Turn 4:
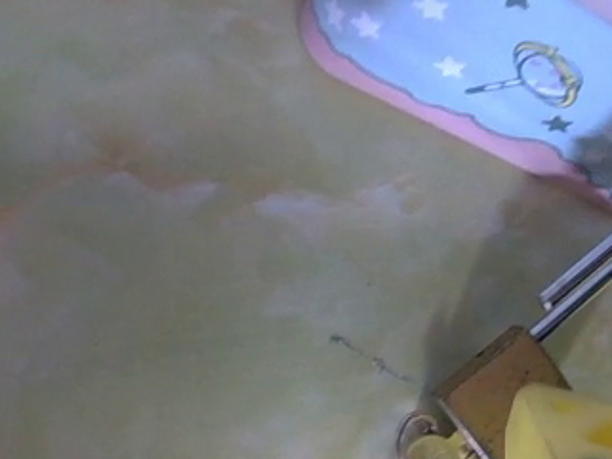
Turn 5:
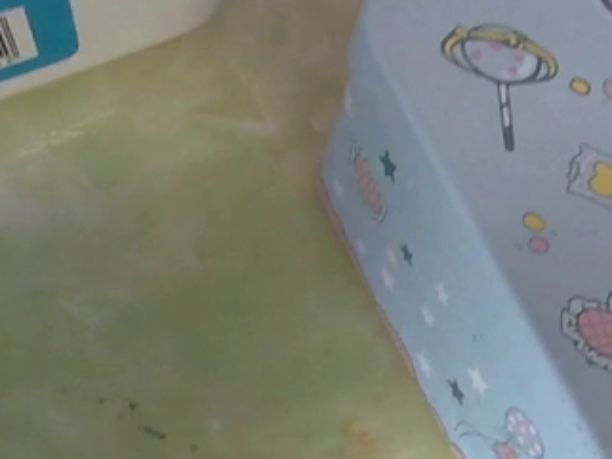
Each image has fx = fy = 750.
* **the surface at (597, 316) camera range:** 124 millimeters
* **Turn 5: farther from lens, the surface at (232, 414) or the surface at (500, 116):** the surface at (232, 414)
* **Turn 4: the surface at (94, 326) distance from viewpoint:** 145 millimeters
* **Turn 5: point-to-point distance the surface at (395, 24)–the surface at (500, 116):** 26 millimeters
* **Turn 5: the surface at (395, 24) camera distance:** 139 millimeters
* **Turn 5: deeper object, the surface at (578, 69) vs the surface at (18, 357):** the surface at (18, 357)
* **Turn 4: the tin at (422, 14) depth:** 145 millimeters
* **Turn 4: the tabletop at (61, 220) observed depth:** 148 millimeters
